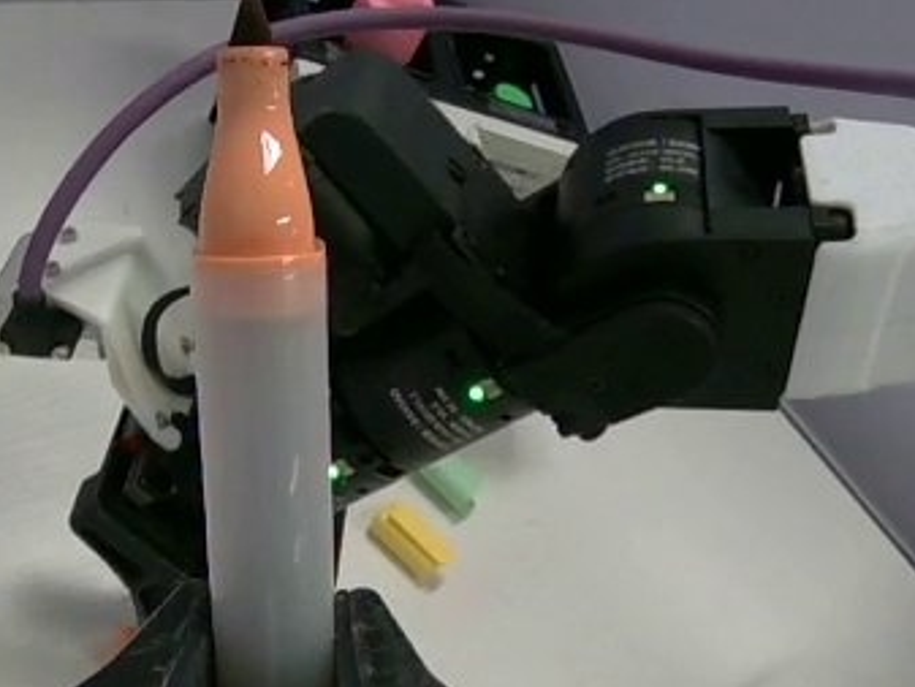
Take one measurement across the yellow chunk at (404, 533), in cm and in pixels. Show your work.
Real size: about 4.3 cm
Edge pixels: (382, 511), (441, 570)
Apparent size = sqrt((441 - 382)^2 + (570 - 511)^2) = 83 px
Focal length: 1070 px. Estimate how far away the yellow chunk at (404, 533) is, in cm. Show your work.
Distance = focal length * real size / apparent size = 1070 * 4.3 / 83 = 55.4 cm
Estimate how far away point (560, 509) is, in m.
0.63
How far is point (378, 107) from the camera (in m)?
0.28
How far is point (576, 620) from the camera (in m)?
0.58
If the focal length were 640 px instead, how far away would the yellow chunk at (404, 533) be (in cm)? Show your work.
Distance = focal length * real size / apparent size = 640 * 4.3 / 83 = 33.2 cm
